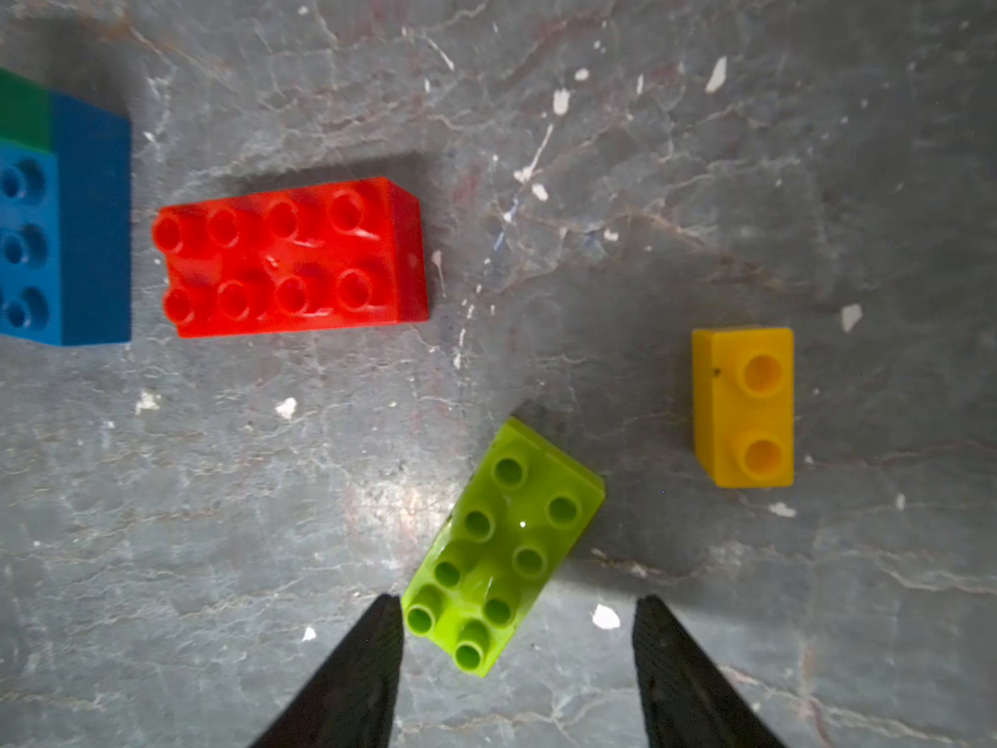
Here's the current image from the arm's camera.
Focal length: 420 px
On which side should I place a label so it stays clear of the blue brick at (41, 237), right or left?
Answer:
right
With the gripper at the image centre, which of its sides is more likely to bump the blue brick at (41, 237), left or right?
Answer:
left
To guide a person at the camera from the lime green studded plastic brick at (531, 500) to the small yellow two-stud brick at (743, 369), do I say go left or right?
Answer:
right
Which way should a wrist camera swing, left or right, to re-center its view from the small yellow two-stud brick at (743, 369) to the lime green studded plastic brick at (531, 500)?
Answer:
left
